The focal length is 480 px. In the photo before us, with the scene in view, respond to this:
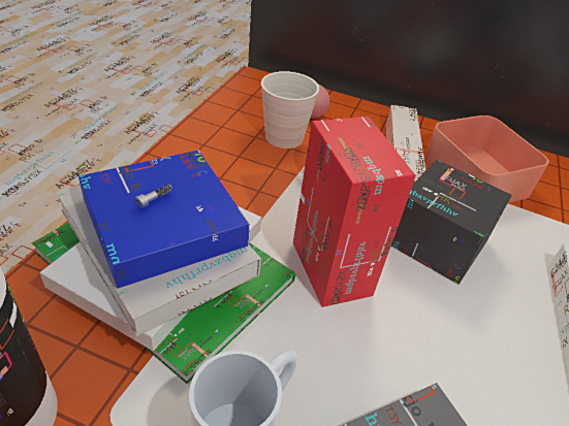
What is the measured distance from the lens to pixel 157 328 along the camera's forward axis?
436 mm

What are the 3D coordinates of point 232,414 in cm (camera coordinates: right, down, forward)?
(-4.4, 17.4, 42.0)

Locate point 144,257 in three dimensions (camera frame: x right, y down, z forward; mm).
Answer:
(-121, 38, 422)

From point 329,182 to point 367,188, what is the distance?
46mm

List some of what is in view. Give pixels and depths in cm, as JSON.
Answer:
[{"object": "cup", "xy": [286, 111], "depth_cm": 67.7}, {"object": "box", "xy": [349, 207], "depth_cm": 42.1}, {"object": "mug", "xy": [238, 401], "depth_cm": 42.5}, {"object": "bolt", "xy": [152, 196], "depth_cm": 46.4}]

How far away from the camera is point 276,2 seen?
34.22 inches

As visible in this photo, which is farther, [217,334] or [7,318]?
[217,334]

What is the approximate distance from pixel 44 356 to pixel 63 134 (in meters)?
1.453

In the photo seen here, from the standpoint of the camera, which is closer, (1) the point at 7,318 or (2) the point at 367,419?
(1) the point at 7,318

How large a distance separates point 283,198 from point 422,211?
18.9 cm

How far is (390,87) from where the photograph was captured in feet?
2.901

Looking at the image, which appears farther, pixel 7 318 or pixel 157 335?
pixel 157 335

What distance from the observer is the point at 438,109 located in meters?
0.876

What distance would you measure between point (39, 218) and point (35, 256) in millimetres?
986

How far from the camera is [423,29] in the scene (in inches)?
31.52

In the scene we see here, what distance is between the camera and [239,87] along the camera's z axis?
2.810ft

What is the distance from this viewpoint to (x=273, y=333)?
1.602 feet

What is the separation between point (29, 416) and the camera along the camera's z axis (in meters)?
0.366
